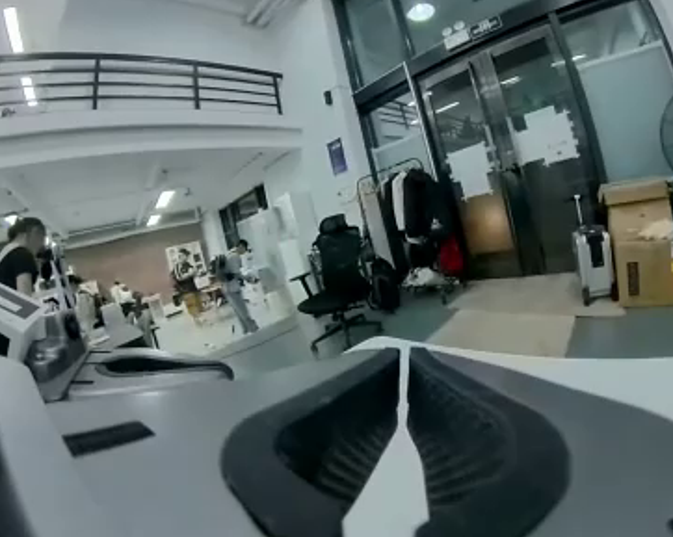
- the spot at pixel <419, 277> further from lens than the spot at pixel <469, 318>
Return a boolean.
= true
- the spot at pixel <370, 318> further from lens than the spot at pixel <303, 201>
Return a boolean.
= false
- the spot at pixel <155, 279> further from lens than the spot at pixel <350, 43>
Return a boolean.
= true
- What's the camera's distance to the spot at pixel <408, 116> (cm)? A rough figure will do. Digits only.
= 292
